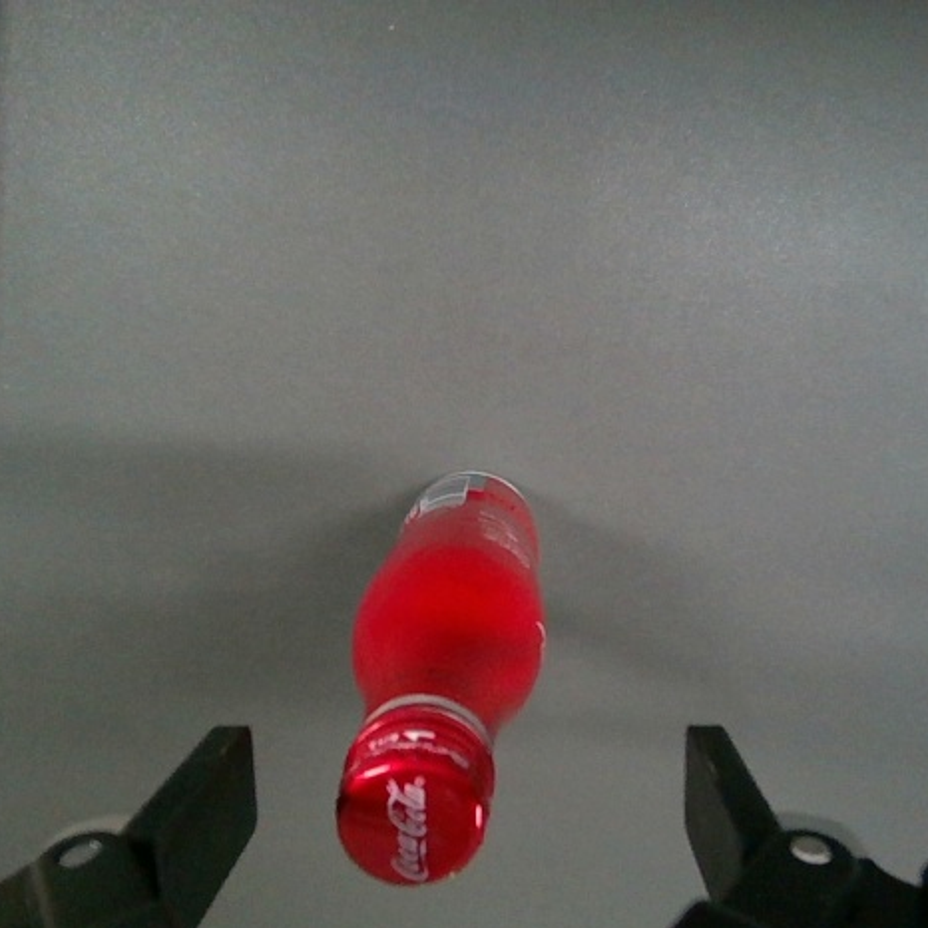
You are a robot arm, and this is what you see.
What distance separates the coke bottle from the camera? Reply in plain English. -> 6.7in from the camera.
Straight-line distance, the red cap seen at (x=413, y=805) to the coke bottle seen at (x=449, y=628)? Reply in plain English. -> They're about 2.0in apart.
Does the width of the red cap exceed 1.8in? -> nope
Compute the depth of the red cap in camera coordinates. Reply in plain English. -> I'd estimate 4.8in.
